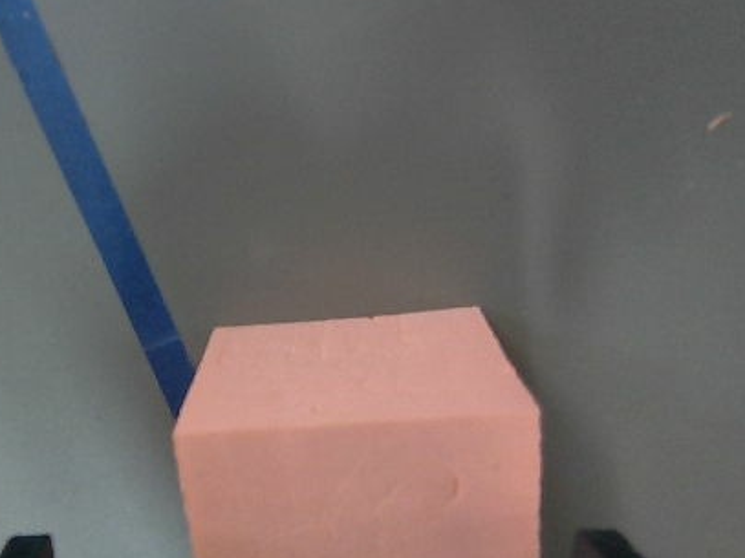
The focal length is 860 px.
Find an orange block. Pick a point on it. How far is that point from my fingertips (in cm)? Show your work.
Where the fingertips would meet: pixel (312, 550), depth ≈ 15.9 cm
Orange block: pixel (359, 454), depth ≈ 14.6 cm
Forward = object depth − fingertip depth = 14.6 − 15.9 = -1.3 cm
Right of the fingertips ≈ 0.7 cm
Down from the fingertips ≈ -2.0 cm
Straight-line distance = √(forward² + right² + down²) = √((-1.3)² + 0.7² + (-2.0)²) = 2.5 cm
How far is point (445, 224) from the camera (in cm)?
19.0
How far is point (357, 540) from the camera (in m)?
0.151
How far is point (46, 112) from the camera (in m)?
0.189
